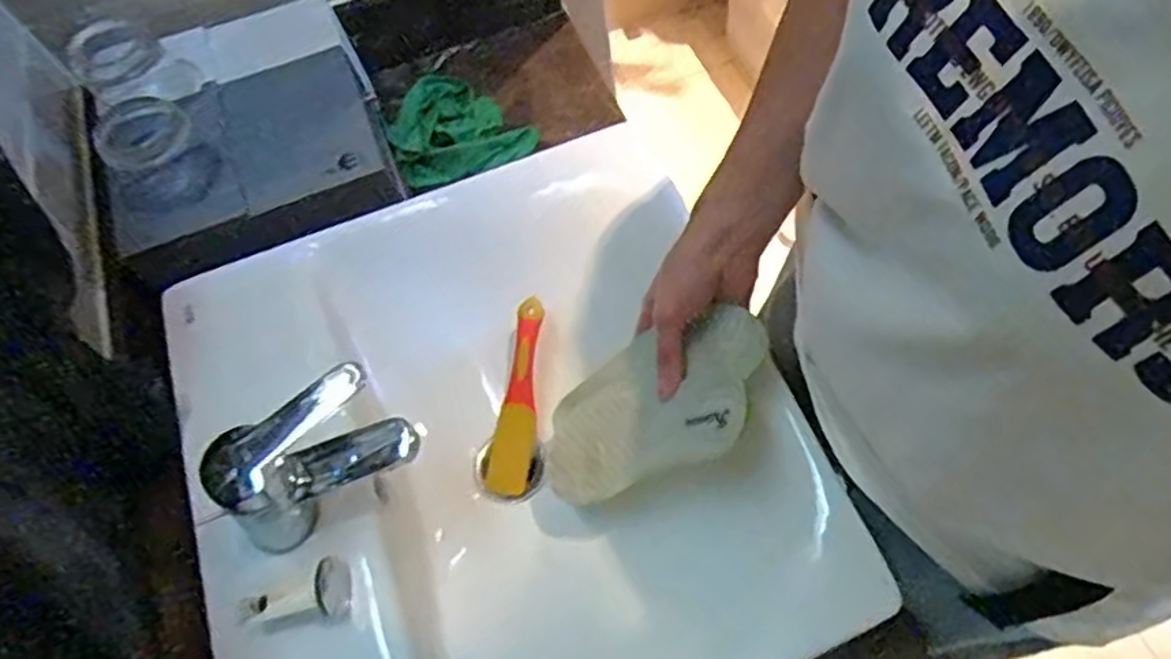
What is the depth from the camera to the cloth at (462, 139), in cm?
85.5
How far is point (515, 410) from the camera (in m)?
0.650
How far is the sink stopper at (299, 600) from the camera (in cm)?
50.5
